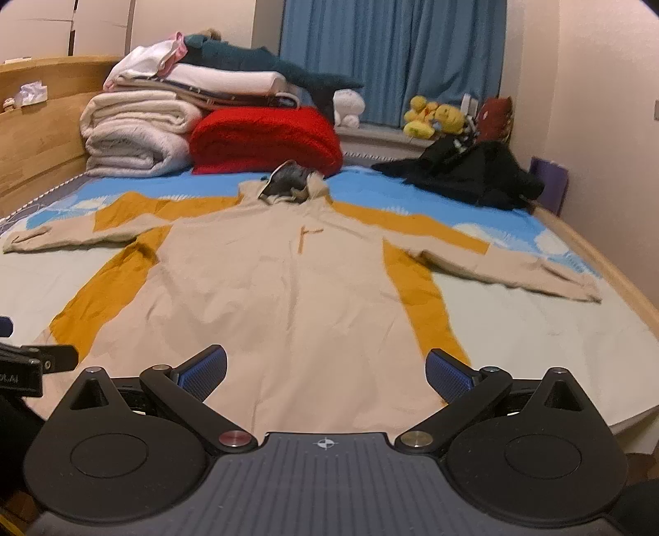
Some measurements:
**Question:** Depth reading at pixel (469,47)? No need to be exact. Don't use digits.
**Answer:** One thousand six hundred forty-seven millimetres

**Question:** I want the depth gap: how far behind pixel (126,297) is pixel (337,112)? No need to be exact. Don't use digits.
**Answer:** One thousand fifty-one millimetres

**Question:** Could you estimate how far pixel (538,314) is from the camera? No need to be exact. Don't use digits.
**Answer:** Four hundred eighty-three millimetres

**Question:** Am I right that pixel (340,217) is closer to the camera than pixel (188,230), or not? (yes/no)
**Answer:** No

**Question:** Depth estimate for pixel (298,119), please. No need to be exact. Don't use digits.
**Answer:** One thousand fifteen millimetres

**Question:** Measure how far pixel (337,112) and pixel (538,314) are from each other. No need to be exact. Don't use digits.
**Answer:** One thousand four hundred seventeen millimetres

**Question:** Give an estimate of the distance between pixel (188,230) and pixel (126,297). No need to be exact. Don't use digits.
**Answer:** Two hundred forty-four millimetres

